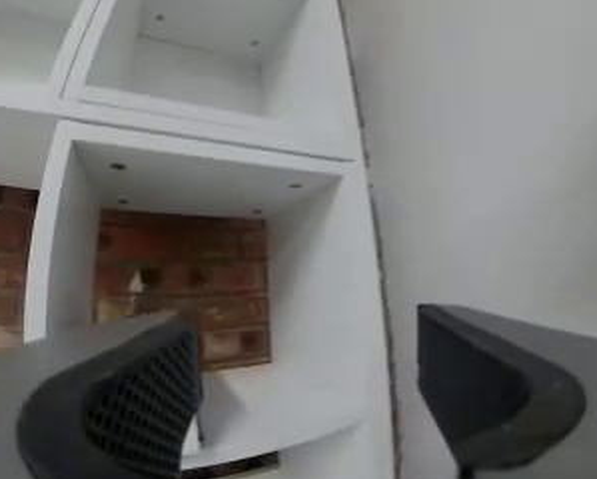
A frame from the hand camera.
Q: How far into the scene is the spot at pixel column 448, row 268, counting from the camera, in mm?
A: ~598 millimeters
Q: Is the separation between the spot at pixel column 568, row 220 and the camera under 600 millimeters? Return a boolean.
A: True
Q: Relative to the camera, is the spot at pixel column 408, row 370 farther off than the spot at pixel column 438, row 398? Return a boolean.
A: True
Q: What depth does the camera see the spot at pixel column 66, row 324 at, in mm?
A: ~242 millimeters
Q: Looking from the camera, how much further away is the spot at pixel column 316, row 390 than the spot at pixel column 422, row 340, in mm?
A: ~279 millimeters
Q: I'm wondering how far the spot at pixel column 316, row 390 is from the spot at pixel column 408, row 370. (in mm)
A: ~405 millimeters
